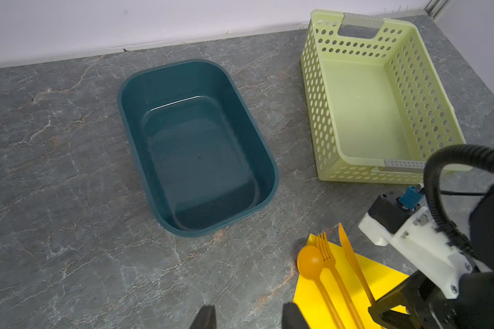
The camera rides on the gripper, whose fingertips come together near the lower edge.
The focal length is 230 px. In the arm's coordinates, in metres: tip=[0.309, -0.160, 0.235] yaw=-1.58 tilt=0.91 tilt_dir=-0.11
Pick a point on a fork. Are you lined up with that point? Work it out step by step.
Fork: pixel (326, 250)
Spot straight below the gripper: (220, 309)
Error right in the picture ≈ 0.151 m
Error up in the picture ≈ 0.071 m
Picture right, in the arm's axes = (cos(yaw), sin(yaw)) = (cos(-1.58), sin(-1.58)) = (-0.009, -1.000)
Picture up, in the arm's axes = (-sin(yaw), cos(yaw)) = (1.000, -0.009)
Move = error right × picture right + error up × picture up = 0.151 × (-0.009, -1.000) + 0.071 × (1.000, -0.009) = (0.070, -0.152) m
New position = tip + move = (0.309, -0.160) + (0.070, -0.152) = (0.379, -0.312) m
Distance to move = √(0.070² + (-0.152)²) = 0.167 m
Lined up (within 0.02 m)? 0.167 ≥ 0.02, so no
